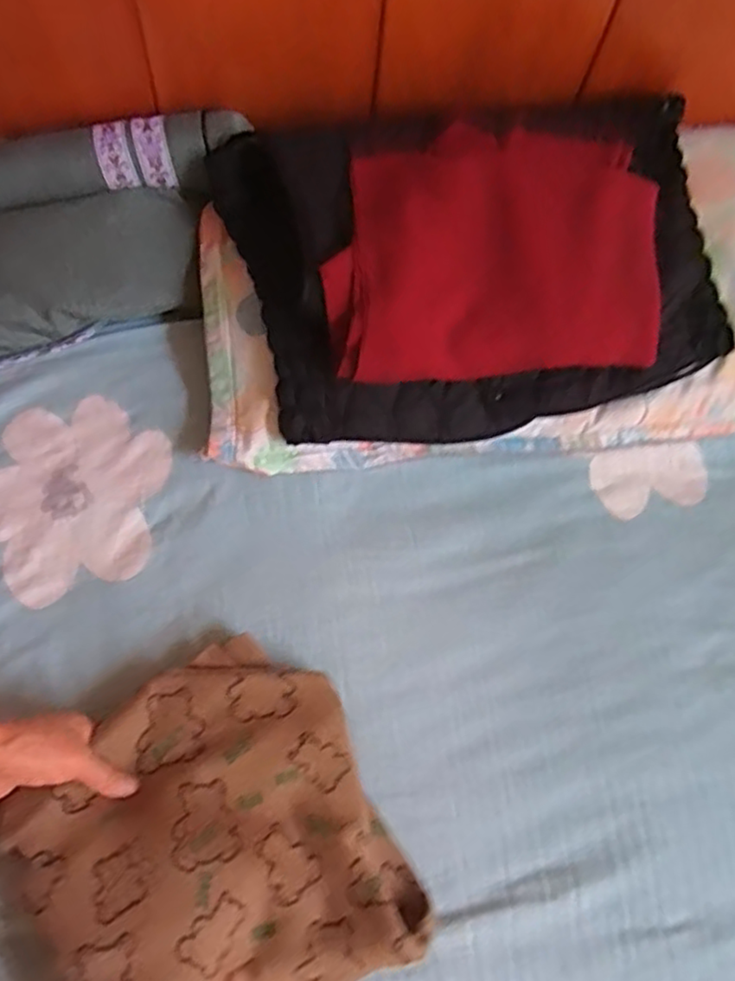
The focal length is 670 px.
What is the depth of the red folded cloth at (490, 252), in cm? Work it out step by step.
Edges: (320, 274), (659, 274)
Physical span ≈ 31.6 cm
Apparent span = 659 - 320 = 339 px
Distance = focal length * physical span / apparent span = 670 * 31.6 / 339 = 62.5 cm
